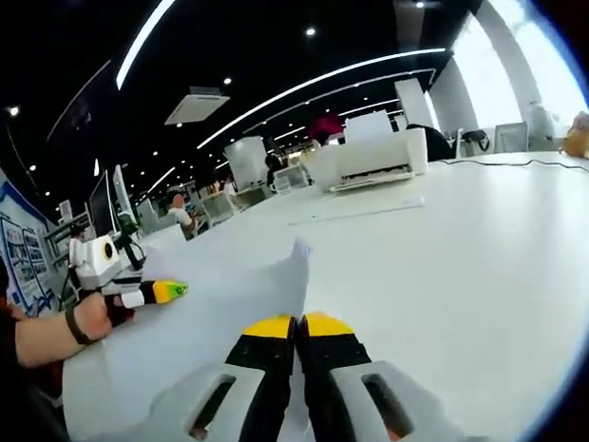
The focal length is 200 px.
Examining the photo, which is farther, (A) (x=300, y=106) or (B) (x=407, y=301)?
(A) (x=300, y=106)

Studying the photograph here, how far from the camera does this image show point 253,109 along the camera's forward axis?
3.936m

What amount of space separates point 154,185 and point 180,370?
6.484 metres

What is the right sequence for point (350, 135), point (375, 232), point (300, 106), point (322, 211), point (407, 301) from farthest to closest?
1. point (300, 106)
2. point (350, 135)
3. point (322, 211)
4. point (375, 232)
5. point (407, 301)

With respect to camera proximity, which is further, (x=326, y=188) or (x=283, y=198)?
(x=283, y=198)

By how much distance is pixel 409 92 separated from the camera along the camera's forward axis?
385.1cm

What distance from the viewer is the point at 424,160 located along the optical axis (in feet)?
1.665

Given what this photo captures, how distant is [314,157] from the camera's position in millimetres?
659

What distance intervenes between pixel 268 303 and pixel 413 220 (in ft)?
0.774

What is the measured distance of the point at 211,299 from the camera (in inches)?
8.86

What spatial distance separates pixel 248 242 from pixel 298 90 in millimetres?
4727

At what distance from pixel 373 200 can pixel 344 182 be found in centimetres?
26.6

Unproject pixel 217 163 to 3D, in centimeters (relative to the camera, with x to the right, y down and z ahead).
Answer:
(-217.0, -160.4, 516.5)

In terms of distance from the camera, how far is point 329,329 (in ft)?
0.288

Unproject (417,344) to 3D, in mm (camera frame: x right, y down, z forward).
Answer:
(77, 77, 89)

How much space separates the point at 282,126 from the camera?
5522 mm

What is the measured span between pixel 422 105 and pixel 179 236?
19.581 feet

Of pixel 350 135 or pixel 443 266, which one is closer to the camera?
pixel 443 266

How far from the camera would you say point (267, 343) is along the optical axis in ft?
0.255

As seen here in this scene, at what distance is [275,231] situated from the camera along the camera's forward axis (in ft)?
1.437

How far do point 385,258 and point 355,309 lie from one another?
8.1 cm

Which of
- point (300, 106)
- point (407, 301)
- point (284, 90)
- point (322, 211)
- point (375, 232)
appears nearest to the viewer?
point (407, 301)

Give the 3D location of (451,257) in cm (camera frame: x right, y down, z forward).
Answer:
(15.5, 3.5, 15.1)
